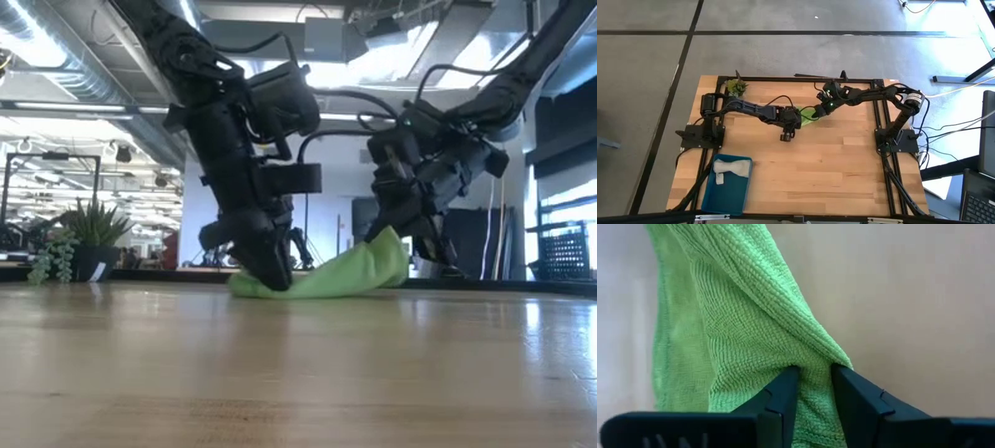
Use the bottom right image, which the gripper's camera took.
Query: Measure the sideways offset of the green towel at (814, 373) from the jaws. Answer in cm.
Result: Left by 0.2 centimeters
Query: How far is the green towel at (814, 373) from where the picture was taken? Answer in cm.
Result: 10.0 centimeters
